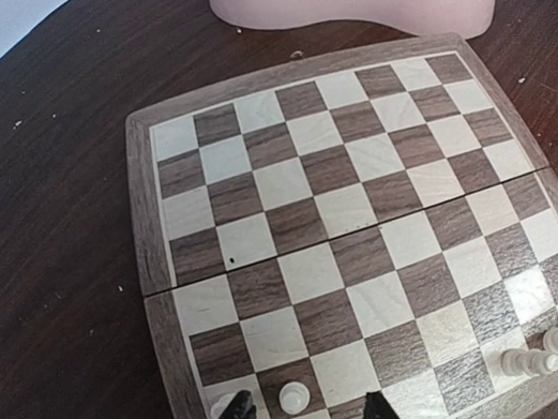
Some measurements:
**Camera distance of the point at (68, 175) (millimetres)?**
About 274 mm.

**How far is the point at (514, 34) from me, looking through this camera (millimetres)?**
About 294 mm.

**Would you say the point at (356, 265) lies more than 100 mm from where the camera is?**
Yes.

